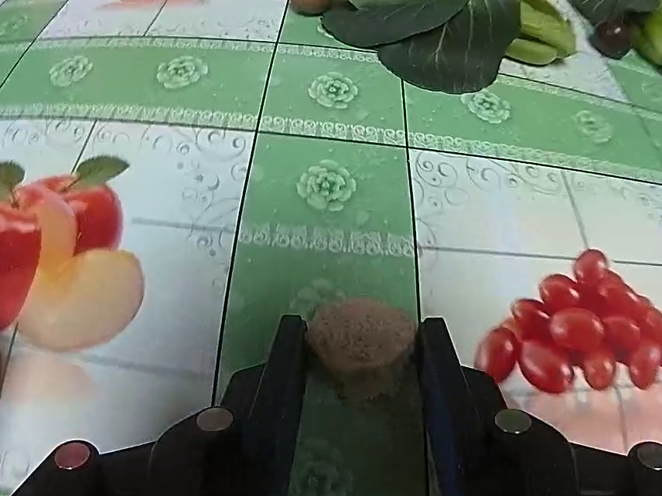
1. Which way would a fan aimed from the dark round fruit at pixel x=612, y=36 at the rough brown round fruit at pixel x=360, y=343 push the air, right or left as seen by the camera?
left
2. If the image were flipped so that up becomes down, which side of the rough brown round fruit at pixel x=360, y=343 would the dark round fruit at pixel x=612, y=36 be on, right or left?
right
